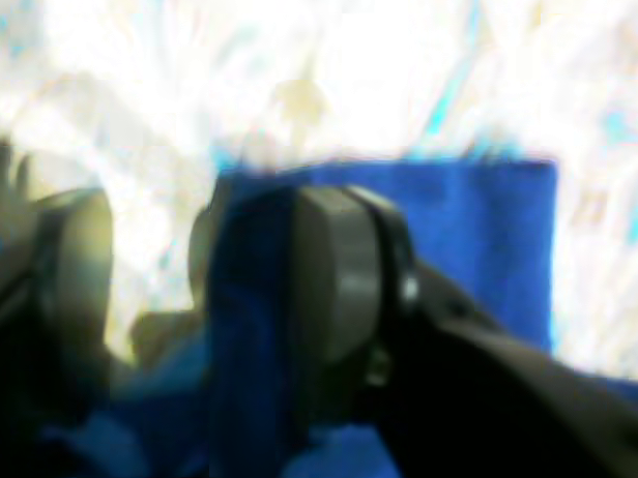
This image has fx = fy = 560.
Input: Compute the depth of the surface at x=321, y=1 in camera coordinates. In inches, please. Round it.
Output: About 5 in.
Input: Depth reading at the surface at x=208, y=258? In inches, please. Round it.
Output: 5 in or so.
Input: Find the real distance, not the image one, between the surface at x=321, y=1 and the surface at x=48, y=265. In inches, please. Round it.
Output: 3 in or so.
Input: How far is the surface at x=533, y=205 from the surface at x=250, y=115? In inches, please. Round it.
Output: Around 3 in.
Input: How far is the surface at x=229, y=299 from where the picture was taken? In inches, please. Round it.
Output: 5 in.
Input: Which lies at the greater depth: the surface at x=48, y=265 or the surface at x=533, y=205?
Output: That would be the surface at x=533, y=205.
